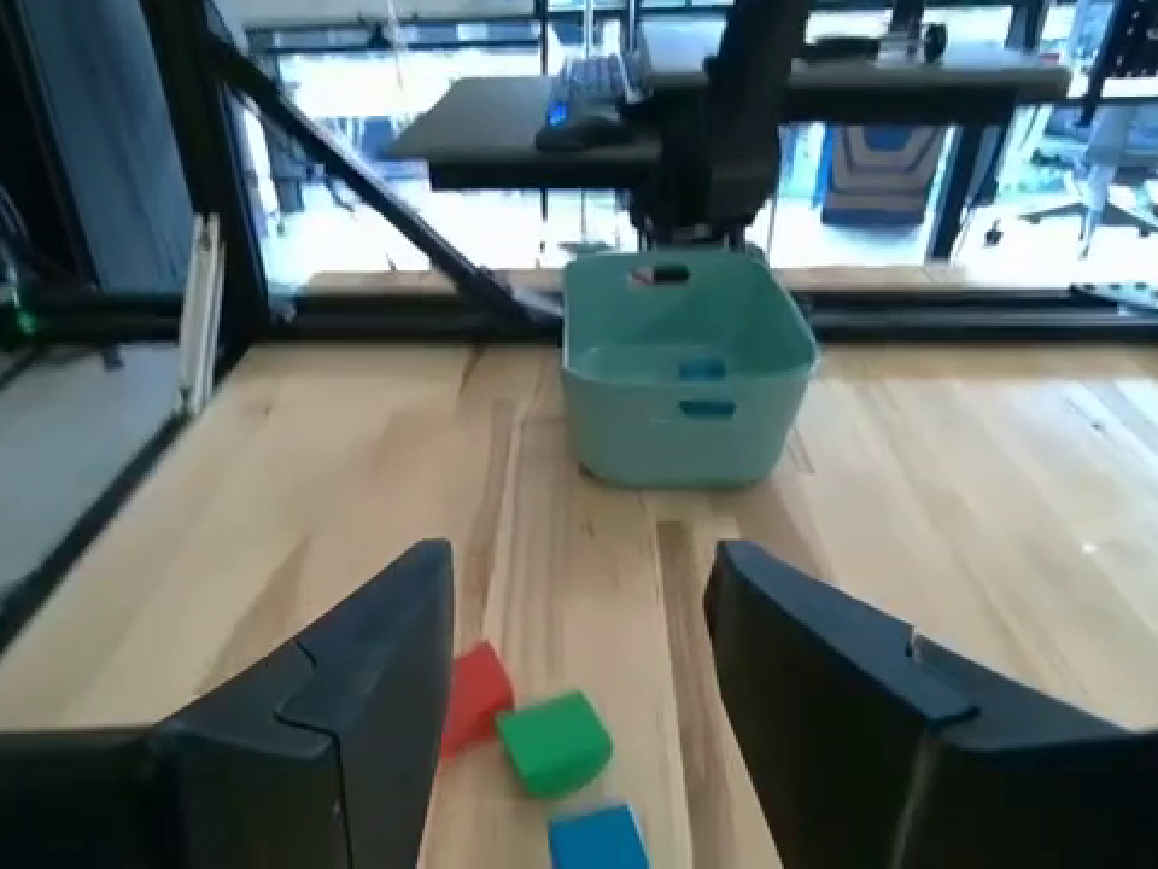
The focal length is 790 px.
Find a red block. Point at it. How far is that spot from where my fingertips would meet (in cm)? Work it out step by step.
Where the fingertips would meet: at (591, 571), depth ≈ 10.9 cm
Red block: at (474, 689), depth ≈ 32.2 cm
Forward = object depth - fingertip depth = 32.2 - 10.9 = 21.3 cm
Right of the fingertips ≈ -2.7 cm
Down from the fingertips ≈ 8.5 cm
Distance = sqrt(forward^2 + right^2 + down^2) = sqrt(21.3^2 + (-2.7)^2 + 8.5^2) = 23.1 cm
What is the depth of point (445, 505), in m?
0.46
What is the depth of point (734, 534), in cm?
43.2
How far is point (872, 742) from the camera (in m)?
0.07
